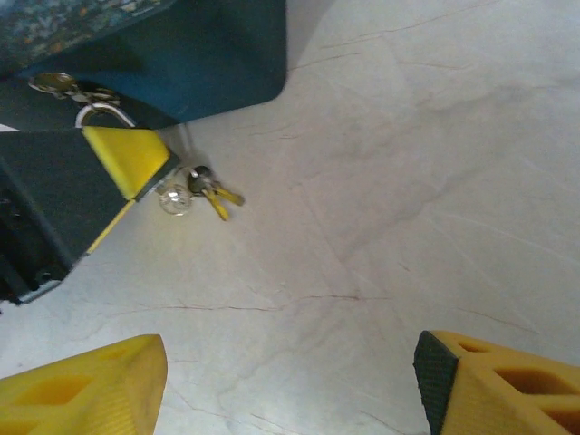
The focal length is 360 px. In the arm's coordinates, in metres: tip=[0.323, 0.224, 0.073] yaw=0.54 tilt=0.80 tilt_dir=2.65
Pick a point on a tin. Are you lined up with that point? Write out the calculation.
Tin: pixel (227, 54)
Spot straight below the gripper: (361, 330)
Gap right in the picture ≈ -0.036 m
Gap up in the picture ≈ 0.111 m
Picture right, in the arm's axes = (cos(yaw), sin(yaw)) = (cos(0.54), sin(0.54)) = (0.858, 0.514)
Picture up, in the arm's axes = (-sin(yaw), cos(yaw)) = (-0.514, 0.858)
Move = gap right × picture right + gap up × picture up = -0.036 × (0.858, 0.514) + 0.111 × (-0.514, 0.858) = (-0.088, 0.077) m
Target = tip + move = (0.323, 0.224) + (-0.088, 0.077) = (0.235, 0.301) m
Length of the move = √((-0.088)² + 0.077²) = 0.117 m
Lined up (within 0.02 m)? 0.117 ≥ 0.02, so no
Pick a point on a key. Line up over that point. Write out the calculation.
Key: pixel (216, 196)
Spot straight below the gripper: (361, 330)
Gap right in the picture ≈ -0.075 m
Gap up in the picture ≈ 0.067 m
Picture right, in the arm's axes = (cos(yaw), sin(yaw)) = (cos(0.54), sin(0.54)) = (0.858, 0.514)
Picture up, in the arm's axes = (-sin(yaw), cos(yaw)) = (-0.514, 0.858)
Move = gap right × picture right + gap up × picture up = -0.075 × (0.858, 0.514) + 0.067 × (-0.514, 0.858) = (-0.099, 0.019) m
Target = tip + move = (0.323, 0.224) + (-0.099, 0.019) = (0.224, 0.243) m
Length of the move = √((-0.099)² + 0.019²) = 0.101 m
Lined up before moving (within 0.02 m)? 0.101 ≥ 0.02, so no
